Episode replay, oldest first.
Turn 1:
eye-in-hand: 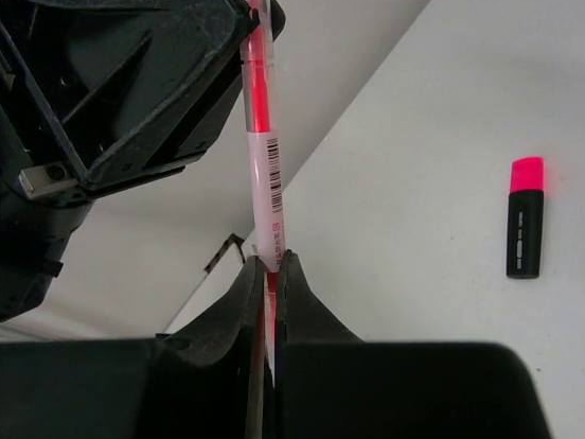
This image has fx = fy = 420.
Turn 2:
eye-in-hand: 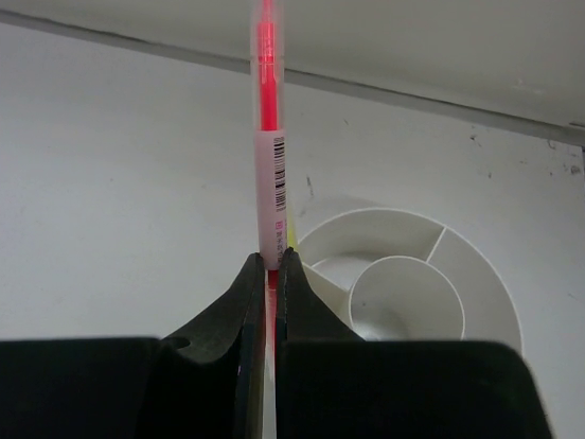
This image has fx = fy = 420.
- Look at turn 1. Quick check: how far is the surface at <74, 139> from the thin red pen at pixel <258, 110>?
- I'd say 7 cm.
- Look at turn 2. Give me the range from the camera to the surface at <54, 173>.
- Close to 38 cm.
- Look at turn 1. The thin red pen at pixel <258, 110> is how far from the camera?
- That's 12 cm.
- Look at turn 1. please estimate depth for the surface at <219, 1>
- 11 cm, roughly.
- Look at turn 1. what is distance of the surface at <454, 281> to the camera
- It's roughly 37 cm from the lens.
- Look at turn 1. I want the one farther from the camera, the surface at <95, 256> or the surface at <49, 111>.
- The surface at <95, 256> is the farther one.
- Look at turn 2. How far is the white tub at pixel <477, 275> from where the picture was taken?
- I'd estimate 26 cm.
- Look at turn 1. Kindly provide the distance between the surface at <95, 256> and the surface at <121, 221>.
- Roughly 8 cm.
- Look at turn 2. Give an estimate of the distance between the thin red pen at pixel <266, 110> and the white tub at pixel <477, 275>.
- Roughly 20 cm.
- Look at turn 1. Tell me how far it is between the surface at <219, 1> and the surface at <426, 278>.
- My estimate is 34 cm.
